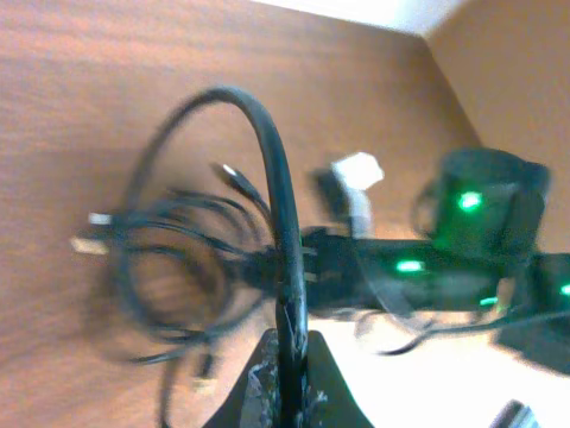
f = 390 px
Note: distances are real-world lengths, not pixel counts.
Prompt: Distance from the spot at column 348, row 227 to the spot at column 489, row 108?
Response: About 29.4 inches.

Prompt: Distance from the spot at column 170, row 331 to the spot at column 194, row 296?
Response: About 1.5 inches.

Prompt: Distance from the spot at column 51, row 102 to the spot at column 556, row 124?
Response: About 34.7 inches.

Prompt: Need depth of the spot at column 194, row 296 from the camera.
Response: 14.8 inches.

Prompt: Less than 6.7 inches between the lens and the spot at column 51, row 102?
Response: no

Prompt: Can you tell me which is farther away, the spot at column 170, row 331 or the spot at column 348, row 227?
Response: the spot at column 170, row 331

